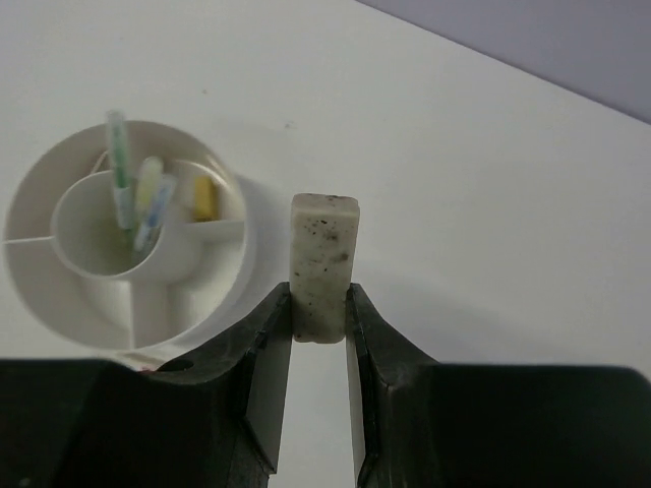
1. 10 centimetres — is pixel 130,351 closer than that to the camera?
Nope
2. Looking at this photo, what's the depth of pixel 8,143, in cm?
Pixel 8,143 sits about 34.0 centimetres away.
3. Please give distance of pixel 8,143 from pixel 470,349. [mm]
About 437 millimetres, straight-line.
